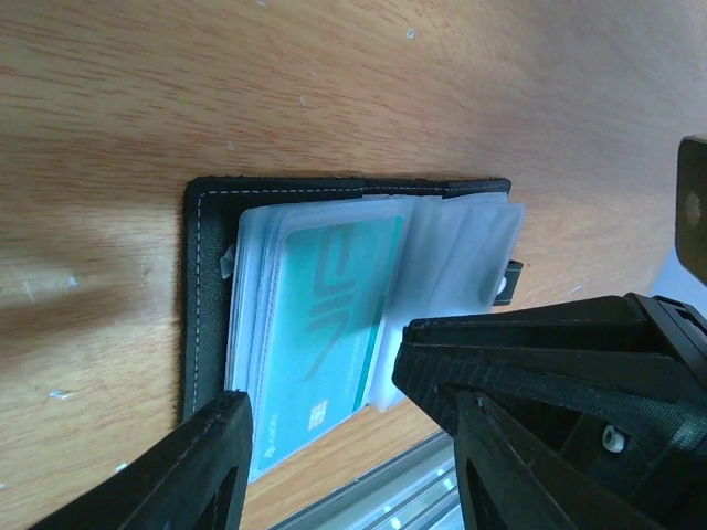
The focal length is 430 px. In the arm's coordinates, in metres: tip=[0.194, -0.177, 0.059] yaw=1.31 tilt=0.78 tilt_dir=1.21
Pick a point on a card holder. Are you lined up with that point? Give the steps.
Card holder: at (217, 201)
Spot straight below the gripper: (257, 334)
Offset right in the image ~ 0.000 m
Offset up in the image ~ 0.036 m
Image right, in the arm's axes = (cos(yaw), sin(yaw)) = (cos(1.31), sin(1.31)) = (0.258, 0.966)
Image up, in the arm's axes = (-sin(yaw), cos(yaw)) = (-0.966, 0.258)
Move = offset right * image right + offset up * image up = 0.000 * (0.258, 0.966) + 0.036 * (-0.966, 0.258) = (-0.035, 0.009) m
Goal = tip + move = (0.194, -0.177) + (-0.035, 0.009) = (0.159, -0.168) m
Length of the move = sqrt((-0.035)**2 + 0.009**2) = 0.036 m
Lined up (within 0.02 m)? 0.036 >= 0.02, so no
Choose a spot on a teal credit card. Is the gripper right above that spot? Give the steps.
Teal credit card: at (333, 278)
Spot straight below the gripper: (257, 334)
Offset right in the image ~ 0.029 m
Offset up in the image ~ 0.006 m
Image right, in the arm's axes = (cos(yaw), sin(yaw)) = (cos(1.31), sin(1.31)) = (0.258, 0.966)
Image up, in the arm's axes = (-sin(yaw), cos(yaw)) = (-0.966, 0.258)
Move = offset right * image right + offset up * image up = 0.029 * (0.258, 0.966) + 0.006 * (-0.966, 0.258) = (0.002, 0.030) m
Goal = tip + move = (0.194, -0.177) + (0.002, 0.030) = (0.196, -0.147) m
Length of the move = sqrt(0.002**2 + 0.030**2) = 0.030 m
Lined up (within 0.02 m)? 0.030 >= 0.02, so no
